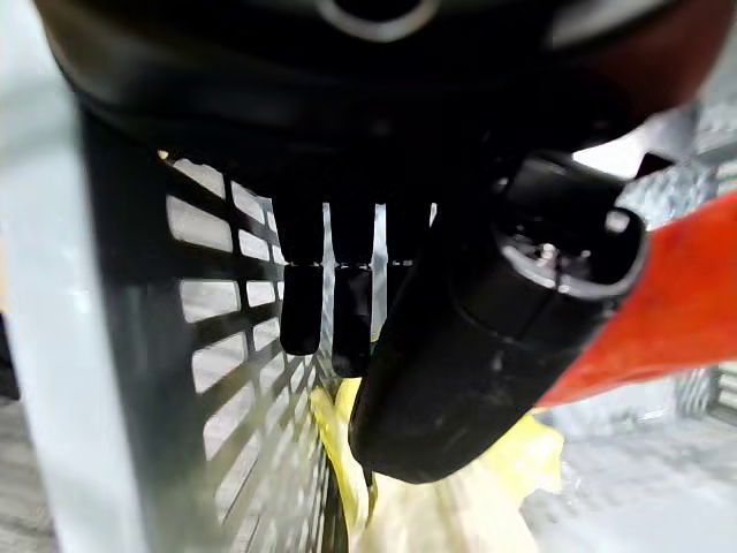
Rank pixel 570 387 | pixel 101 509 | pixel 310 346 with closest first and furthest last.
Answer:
pixel 101 509 → pixel 570 387 → pixel 310 346

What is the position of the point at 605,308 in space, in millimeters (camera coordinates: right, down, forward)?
(31, 2, 49)

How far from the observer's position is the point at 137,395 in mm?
63

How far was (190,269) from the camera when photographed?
0.273 ft

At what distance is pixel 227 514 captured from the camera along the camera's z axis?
0.098 meters

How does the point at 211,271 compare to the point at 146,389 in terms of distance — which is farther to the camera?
the point at 211,271

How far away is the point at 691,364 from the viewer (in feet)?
0.214

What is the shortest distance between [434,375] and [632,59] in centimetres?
5.4

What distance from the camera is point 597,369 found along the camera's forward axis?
0.077 m

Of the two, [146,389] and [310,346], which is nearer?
[146,389]

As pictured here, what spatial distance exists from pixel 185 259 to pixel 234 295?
0.033m

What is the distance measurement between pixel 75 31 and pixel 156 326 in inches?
1.92

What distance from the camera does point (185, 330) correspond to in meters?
0.081

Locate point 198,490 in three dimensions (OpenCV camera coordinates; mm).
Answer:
(-44, 47, 84)

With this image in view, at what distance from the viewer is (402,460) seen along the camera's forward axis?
0.088 metres

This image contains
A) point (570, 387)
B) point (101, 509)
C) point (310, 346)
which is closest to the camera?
point (101, 509)

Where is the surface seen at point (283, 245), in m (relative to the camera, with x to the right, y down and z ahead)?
(-0.038, -0.017, 0.131)

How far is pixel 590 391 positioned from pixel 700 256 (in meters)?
0.036

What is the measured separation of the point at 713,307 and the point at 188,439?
0.355 feet

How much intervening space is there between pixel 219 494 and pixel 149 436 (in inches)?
1.57

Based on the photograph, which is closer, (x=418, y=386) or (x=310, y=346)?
(x=418, y=386)

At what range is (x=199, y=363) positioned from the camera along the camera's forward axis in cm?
8.8

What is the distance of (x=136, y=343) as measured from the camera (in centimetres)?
6.4
